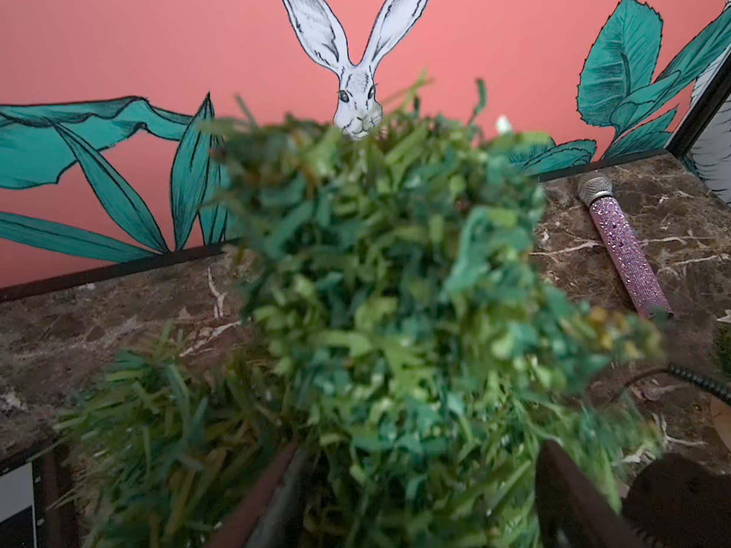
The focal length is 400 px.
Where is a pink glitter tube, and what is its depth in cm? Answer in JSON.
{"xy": [596, 193], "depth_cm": 61.2}
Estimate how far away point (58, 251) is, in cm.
45.6
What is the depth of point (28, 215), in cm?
41.5
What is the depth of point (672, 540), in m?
0.180
